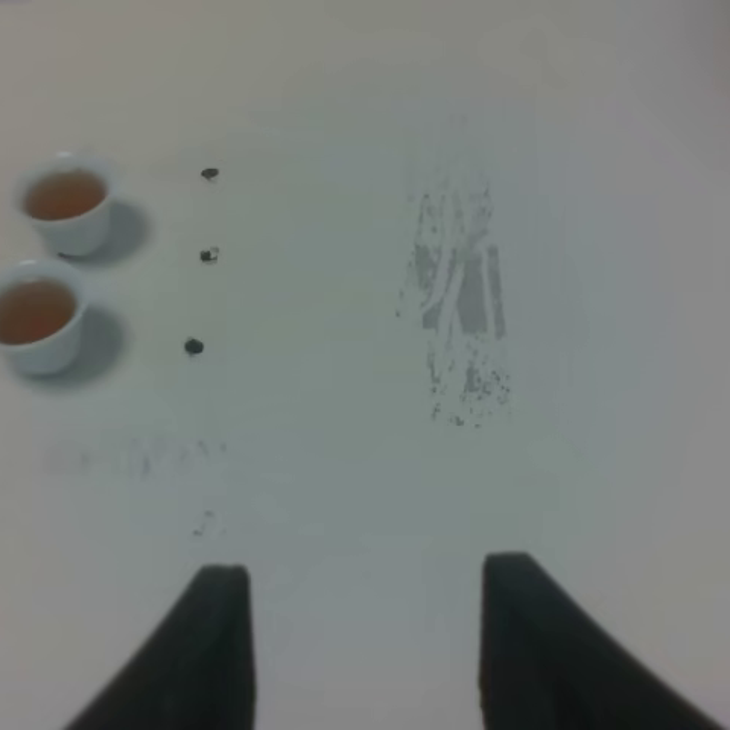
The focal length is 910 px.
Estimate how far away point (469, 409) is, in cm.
44.9
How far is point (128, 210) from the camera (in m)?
0.551
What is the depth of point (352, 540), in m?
0.408
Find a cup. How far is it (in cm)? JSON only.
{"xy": [44, 356], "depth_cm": 45.1}
